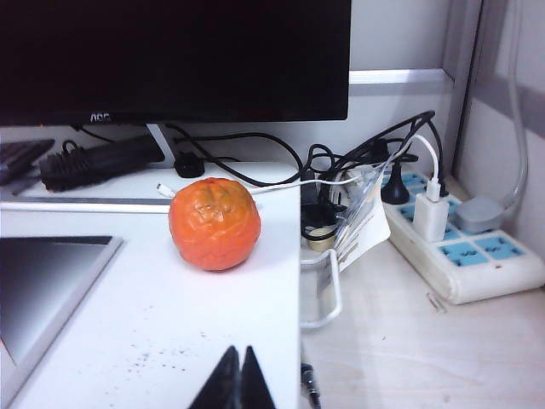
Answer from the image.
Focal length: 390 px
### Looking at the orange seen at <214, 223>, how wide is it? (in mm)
roughly 70 mm

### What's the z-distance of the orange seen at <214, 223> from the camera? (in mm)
roughly 289 mm

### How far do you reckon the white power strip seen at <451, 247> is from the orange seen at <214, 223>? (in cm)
roughly 24 cm

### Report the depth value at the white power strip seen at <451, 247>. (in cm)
roughly 38 cm

